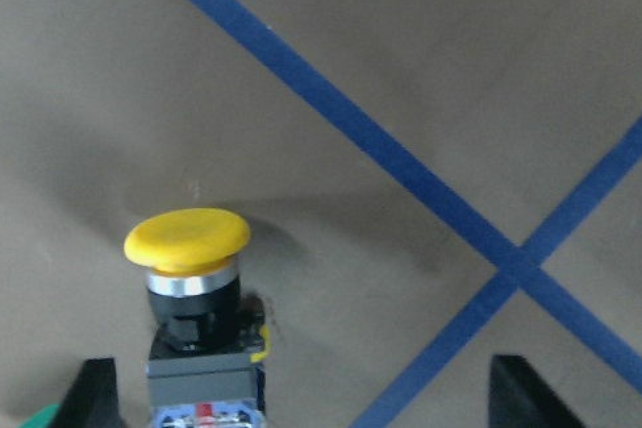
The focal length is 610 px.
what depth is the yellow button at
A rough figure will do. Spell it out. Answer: nineteen centimetres
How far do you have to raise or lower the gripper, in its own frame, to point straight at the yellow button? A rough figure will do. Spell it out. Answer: up two centimetres
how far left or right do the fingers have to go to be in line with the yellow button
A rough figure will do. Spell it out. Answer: left four centimetres
